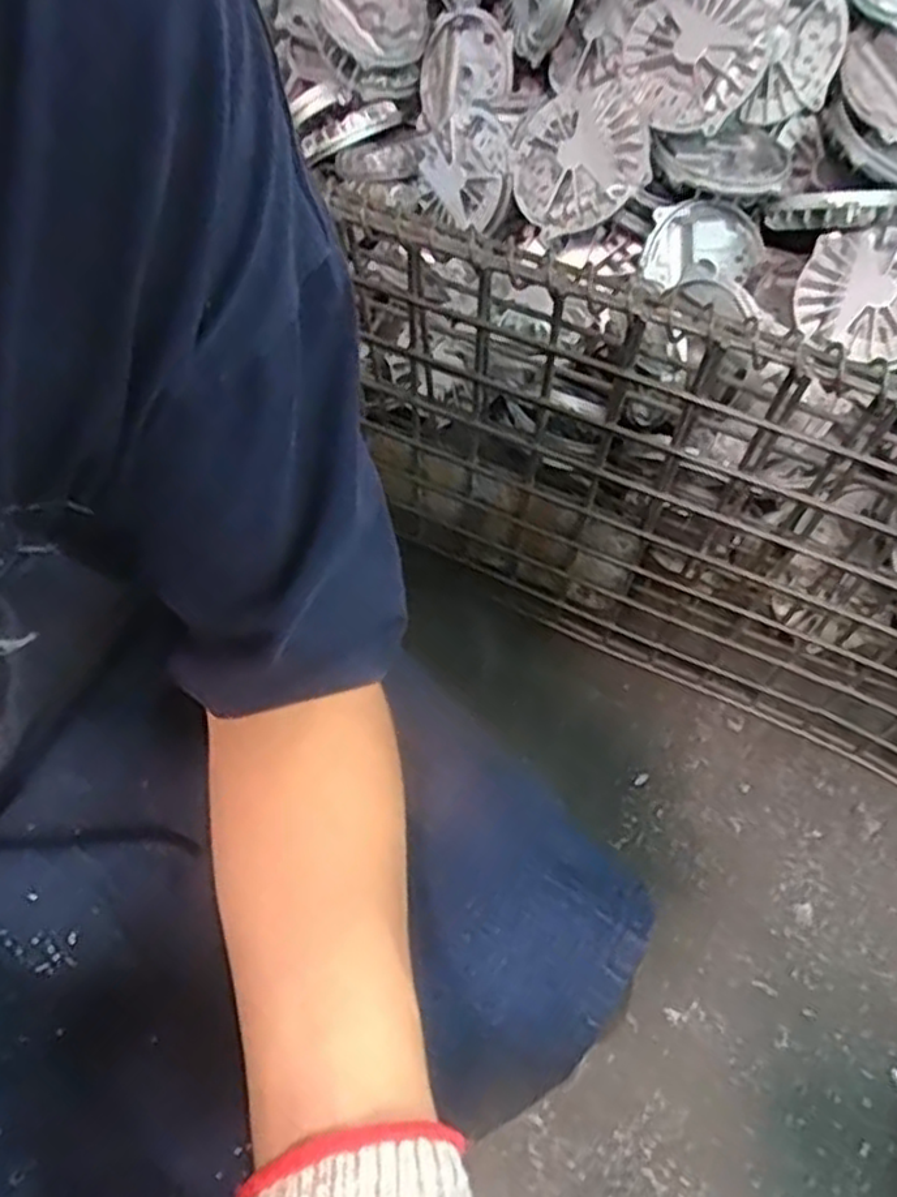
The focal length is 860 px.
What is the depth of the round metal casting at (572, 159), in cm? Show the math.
Endpoints: (572, 88), (572, 235)
Real size ≈ 11.8 cm
Size in the image = 235 - 88 = 147 px
Depth = focal length · real size / size in the image = 860 · 11.8 / 147 = 69.0 cm
